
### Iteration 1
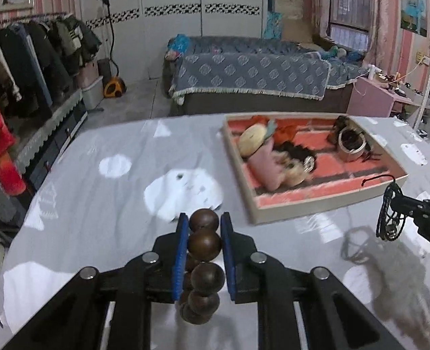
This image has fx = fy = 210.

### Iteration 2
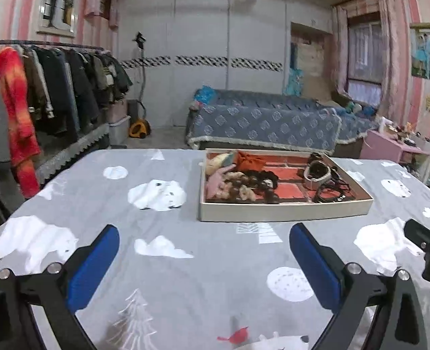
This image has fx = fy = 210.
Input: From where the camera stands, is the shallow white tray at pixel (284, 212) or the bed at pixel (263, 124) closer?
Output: The shallow white tray.
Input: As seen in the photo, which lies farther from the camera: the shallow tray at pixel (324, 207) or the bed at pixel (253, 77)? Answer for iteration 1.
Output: The bed.
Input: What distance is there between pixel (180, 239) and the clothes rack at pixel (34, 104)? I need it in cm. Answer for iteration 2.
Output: 139.1 centimetres.
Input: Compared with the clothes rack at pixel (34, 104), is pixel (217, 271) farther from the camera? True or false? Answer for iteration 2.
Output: False.
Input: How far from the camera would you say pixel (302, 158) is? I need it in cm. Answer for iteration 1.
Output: 31.4 centimetres.
